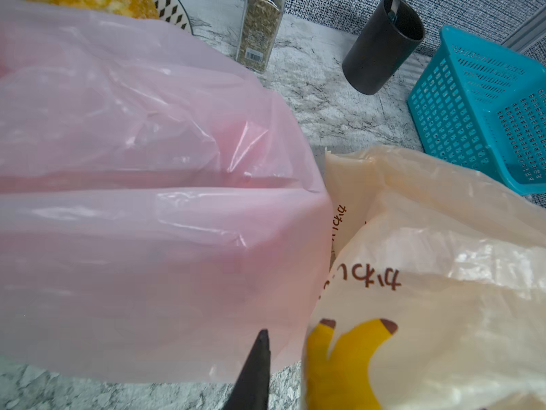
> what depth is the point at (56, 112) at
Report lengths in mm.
88 mm
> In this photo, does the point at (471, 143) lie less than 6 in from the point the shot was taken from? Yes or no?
no
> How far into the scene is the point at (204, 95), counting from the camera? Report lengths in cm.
12.7 cm
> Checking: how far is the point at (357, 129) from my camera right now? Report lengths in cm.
35.2 cm
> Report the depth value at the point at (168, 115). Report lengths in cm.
11.4 cm
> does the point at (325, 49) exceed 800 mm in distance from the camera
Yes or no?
no
